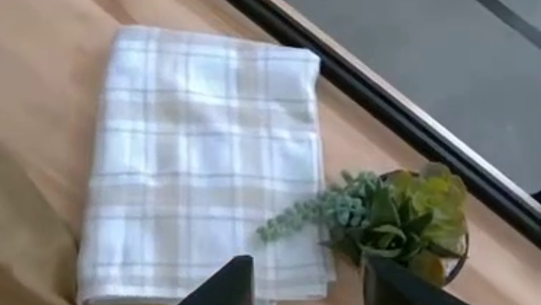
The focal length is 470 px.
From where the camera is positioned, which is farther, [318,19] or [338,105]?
[318,19]

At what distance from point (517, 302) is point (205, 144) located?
33.1 centimetres

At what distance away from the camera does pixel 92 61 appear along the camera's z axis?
17.56 inches

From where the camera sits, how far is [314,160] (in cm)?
43.0

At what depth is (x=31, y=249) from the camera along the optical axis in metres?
0.360

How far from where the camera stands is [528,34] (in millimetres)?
1806

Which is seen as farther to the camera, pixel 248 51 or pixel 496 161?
pixel 496 161

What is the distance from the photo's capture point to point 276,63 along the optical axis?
1.455ft

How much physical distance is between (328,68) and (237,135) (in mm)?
126

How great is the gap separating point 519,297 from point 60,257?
417mm

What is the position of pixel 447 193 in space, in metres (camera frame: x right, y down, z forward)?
(0.141, 0.033, 0.372)

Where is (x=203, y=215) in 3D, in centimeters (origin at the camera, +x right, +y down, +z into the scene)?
(-5.5, 5.2, 38.5)

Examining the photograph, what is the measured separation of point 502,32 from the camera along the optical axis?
178.2 cm

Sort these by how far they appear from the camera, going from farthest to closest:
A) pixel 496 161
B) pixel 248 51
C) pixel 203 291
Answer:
pixel 496 161
pixel 248 51
pixel 203 291

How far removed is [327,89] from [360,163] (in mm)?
83

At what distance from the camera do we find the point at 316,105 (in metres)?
0.448

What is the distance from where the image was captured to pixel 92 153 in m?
0.411

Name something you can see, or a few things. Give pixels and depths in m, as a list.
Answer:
- small potted plant (395, 217): 0.348 m
